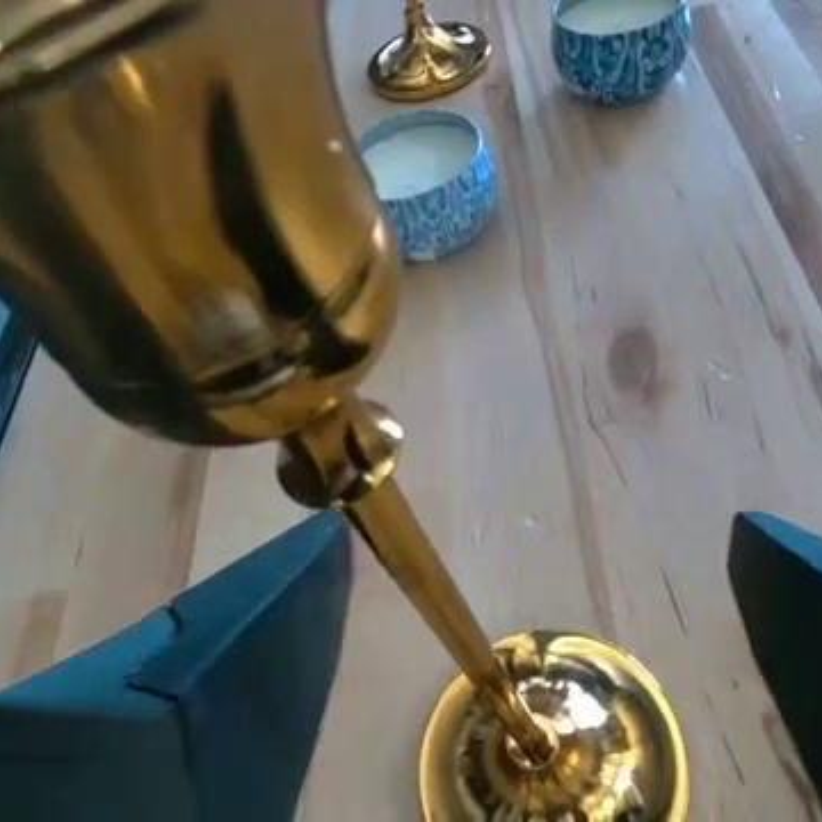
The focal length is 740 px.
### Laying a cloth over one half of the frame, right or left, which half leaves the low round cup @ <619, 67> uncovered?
left

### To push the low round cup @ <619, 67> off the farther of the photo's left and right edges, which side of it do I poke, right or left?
right

